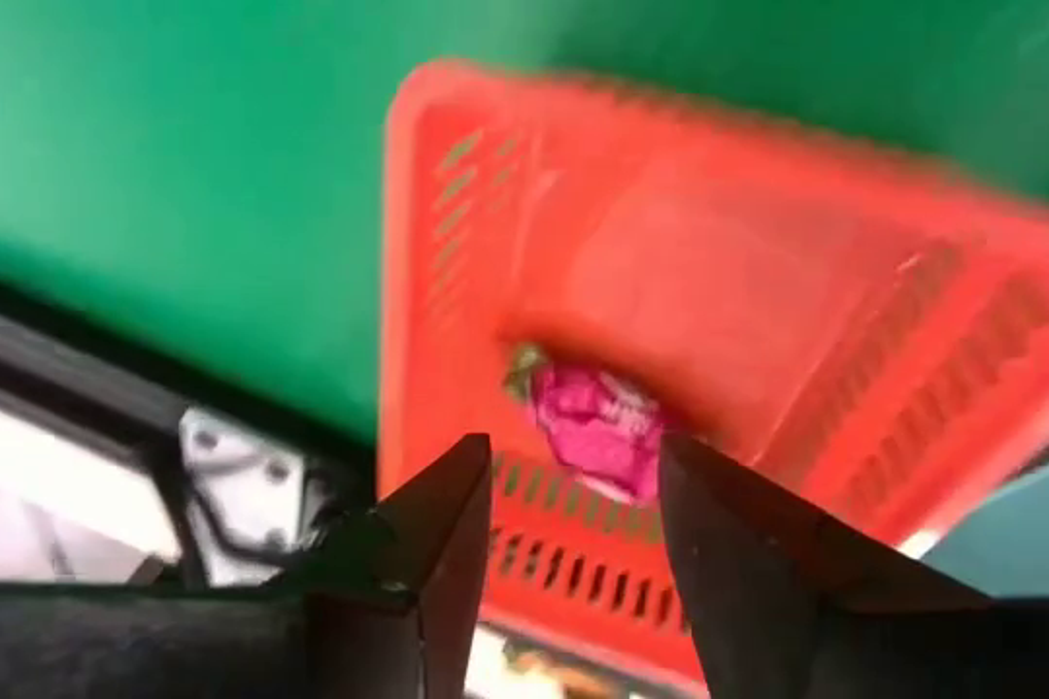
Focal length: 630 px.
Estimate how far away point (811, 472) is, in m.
0.17
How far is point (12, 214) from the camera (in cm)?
22.7
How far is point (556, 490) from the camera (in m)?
0.21
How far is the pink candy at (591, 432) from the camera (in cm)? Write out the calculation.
Actual size ≈ 3.3 cm
Edge pixels: (570, 475), (619, 378)
Size in the image = √((619 - 570)² + (475 - 378)²) = 109 px
Distance = focal length · actual size / size in the image = 630 · 3.3 / 109 = 19.1 cm
